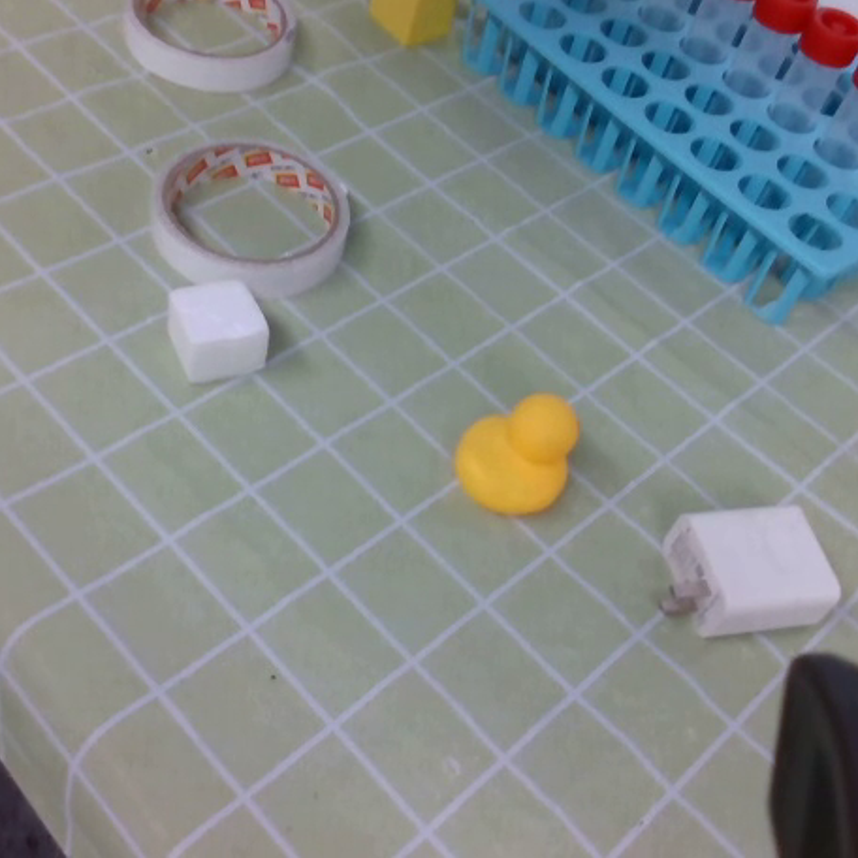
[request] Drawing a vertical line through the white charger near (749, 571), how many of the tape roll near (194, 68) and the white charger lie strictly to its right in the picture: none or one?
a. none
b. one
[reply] a
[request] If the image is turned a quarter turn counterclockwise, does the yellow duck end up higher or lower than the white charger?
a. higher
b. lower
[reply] b
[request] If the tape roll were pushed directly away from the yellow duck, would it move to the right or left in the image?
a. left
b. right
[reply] a
